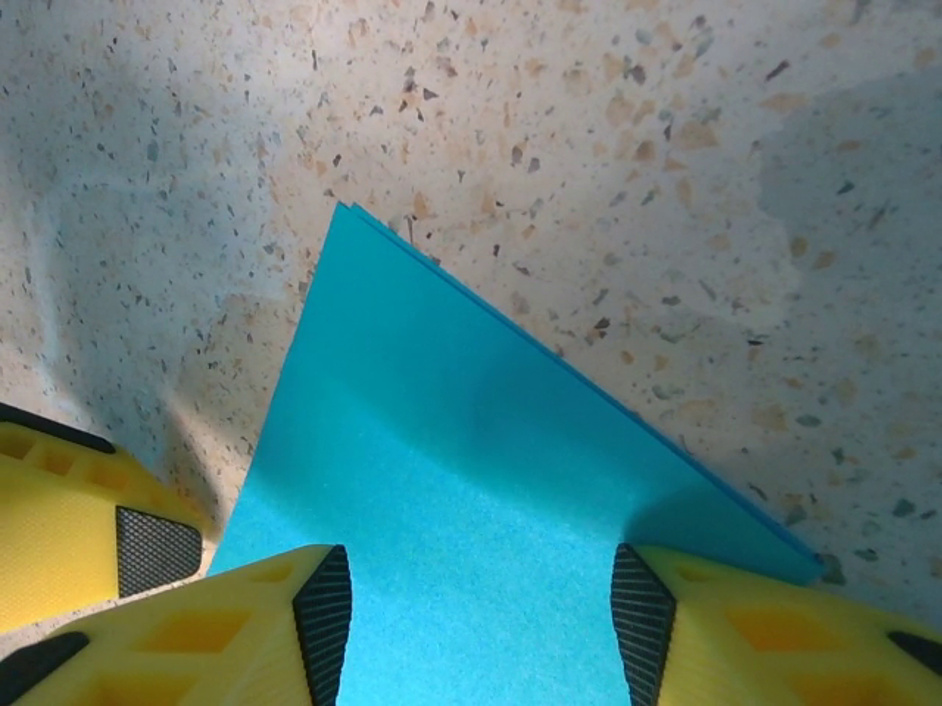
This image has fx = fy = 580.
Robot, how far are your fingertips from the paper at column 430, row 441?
2.6 cm
